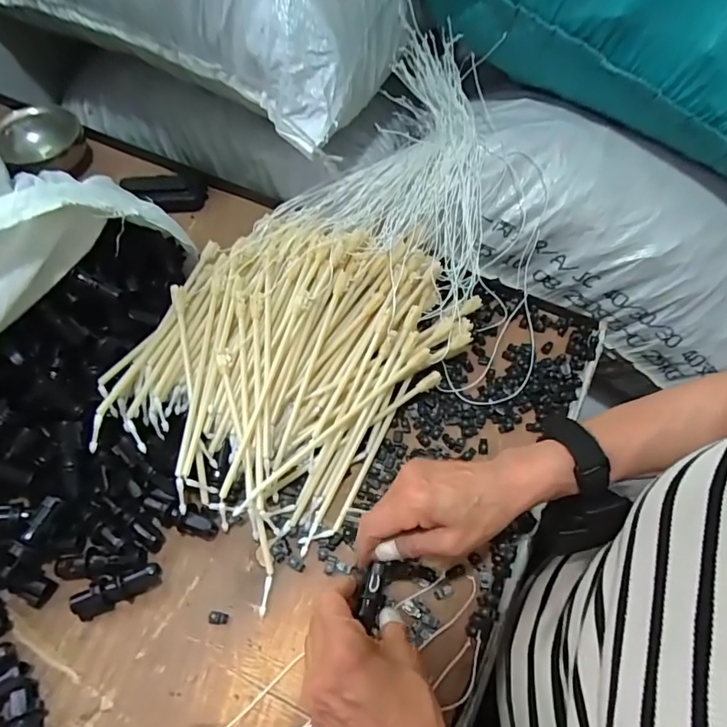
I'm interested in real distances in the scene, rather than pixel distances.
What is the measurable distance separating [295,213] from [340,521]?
0.330 meters

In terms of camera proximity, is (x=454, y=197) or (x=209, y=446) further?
(x=454, y=197)

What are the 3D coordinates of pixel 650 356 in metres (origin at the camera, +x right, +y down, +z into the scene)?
(0.366, -0.007, 0.613)

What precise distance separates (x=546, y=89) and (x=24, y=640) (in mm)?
745

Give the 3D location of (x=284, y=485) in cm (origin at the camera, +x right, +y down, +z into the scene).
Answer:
(-7.1, 11.1, 43.2)

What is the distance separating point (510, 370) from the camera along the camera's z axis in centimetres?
50.3

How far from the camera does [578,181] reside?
0.542 m

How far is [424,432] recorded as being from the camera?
0.465 meters

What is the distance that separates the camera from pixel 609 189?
1.756 feet

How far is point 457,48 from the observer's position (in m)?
0.573

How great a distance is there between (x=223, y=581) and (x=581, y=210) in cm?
52.1

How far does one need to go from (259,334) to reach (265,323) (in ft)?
0.040

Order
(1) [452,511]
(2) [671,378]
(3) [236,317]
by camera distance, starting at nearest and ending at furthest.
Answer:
(1) [452,511]
(3) [236,317]
(2) [671,378]

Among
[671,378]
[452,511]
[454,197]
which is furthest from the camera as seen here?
[671,378]

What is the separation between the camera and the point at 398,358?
473mm

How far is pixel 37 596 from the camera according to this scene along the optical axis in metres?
0.379

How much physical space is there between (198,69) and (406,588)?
550 millimetres

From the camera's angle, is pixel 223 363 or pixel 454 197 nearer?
pixel 223 363

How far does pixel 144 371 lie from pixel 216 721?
28.3cm

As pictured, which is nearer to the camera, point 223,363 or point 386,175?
point 223,363

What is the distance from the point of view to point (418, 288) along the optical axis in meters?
0.501

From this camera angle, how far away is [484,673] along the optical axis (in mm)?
353

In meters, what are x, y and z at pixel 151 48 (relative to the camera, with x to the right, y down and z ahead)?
(-0.231, -0.343, 0.556)
